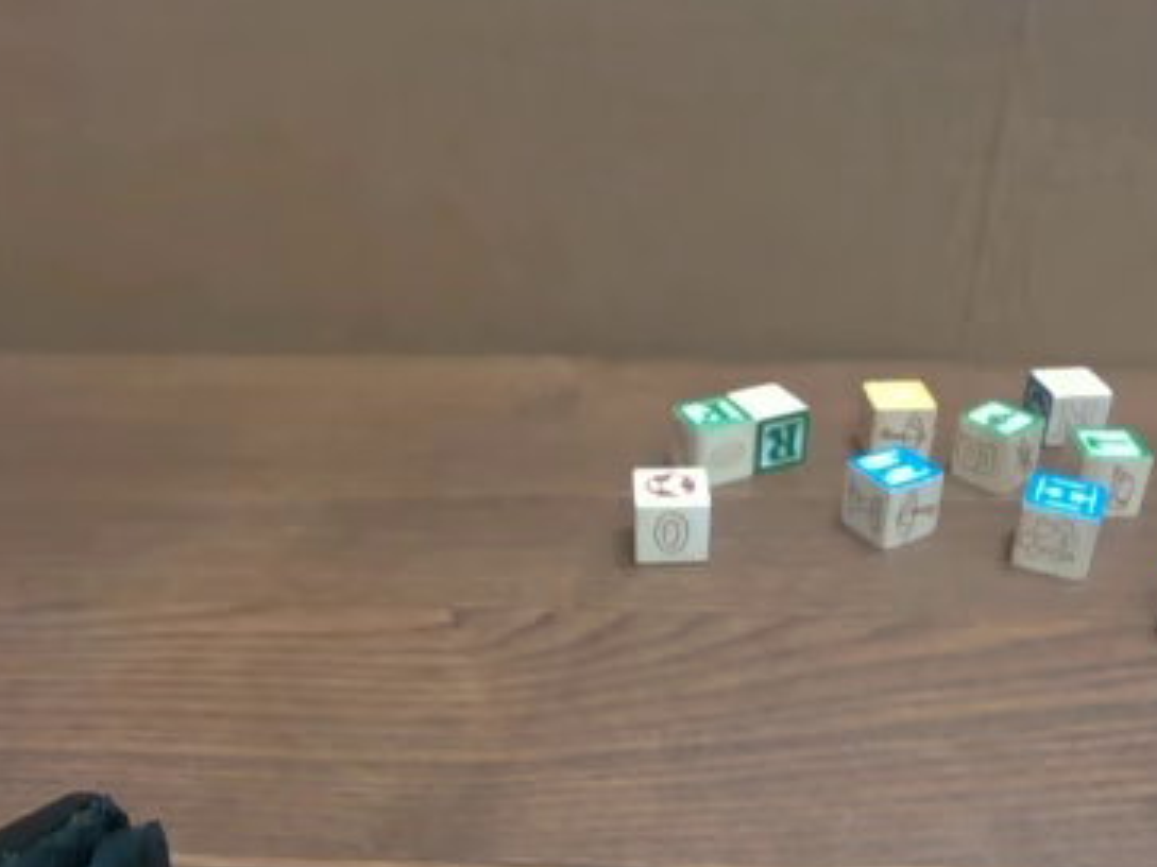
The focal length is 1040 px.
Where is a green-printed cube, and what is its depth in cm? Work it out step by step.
Pixel: (1117, 457)
Edge pixels: (1112, 428), (1112, 514)
Span in pixels = 514 − 428 = 86 px
Real span ≈ 3.8 cm
Depth = focal length × real span ÷ span in pixels = 1040 × 3.8 ÷ 86 = 46.0 cm
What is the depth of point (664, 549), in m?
0.43
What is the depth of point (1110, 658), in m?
0.38
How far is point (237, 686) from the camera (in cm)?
36.8
